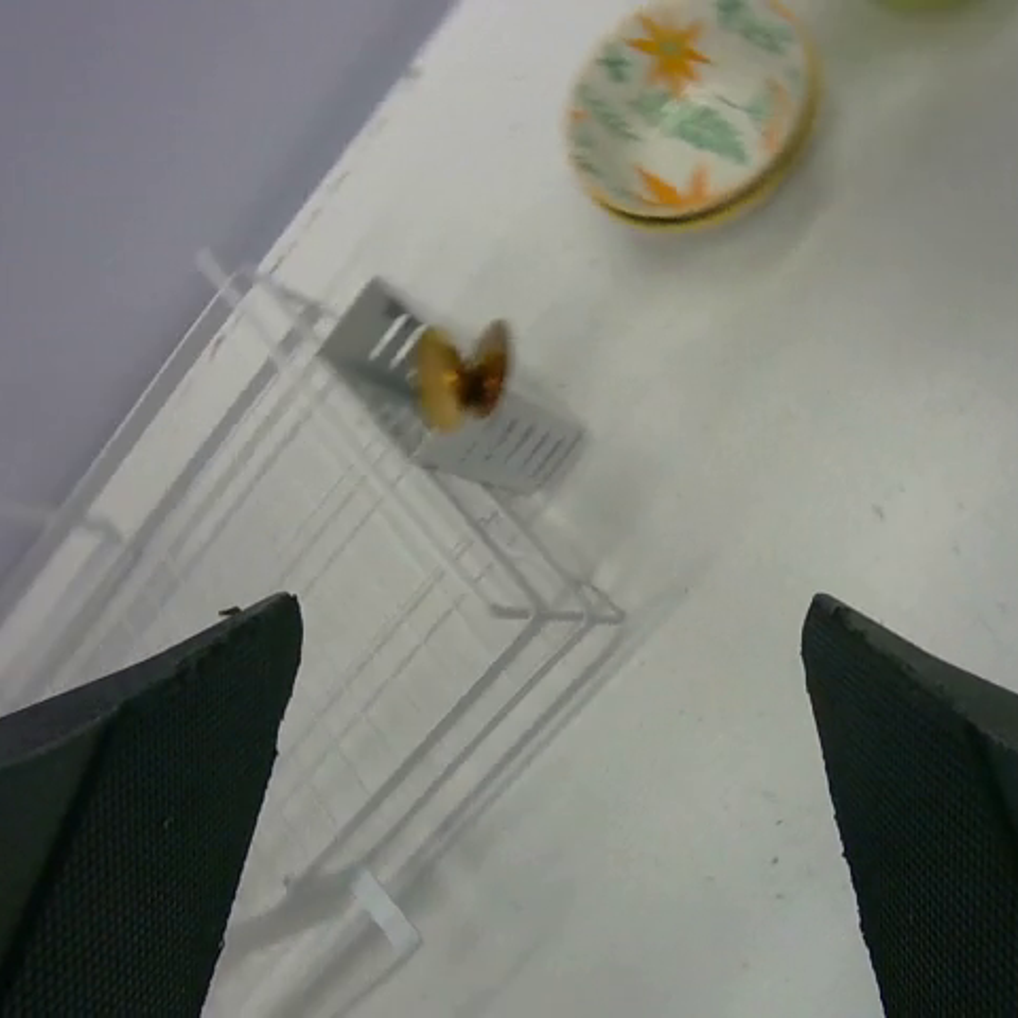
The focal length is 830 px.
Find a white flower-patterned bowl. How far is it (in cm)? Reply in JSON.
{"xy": [698, 90], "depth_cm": 43.5}
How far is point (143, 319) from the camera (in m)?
0.577
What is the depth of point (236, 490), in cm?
56.4
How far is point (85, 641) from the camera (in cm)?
60.2
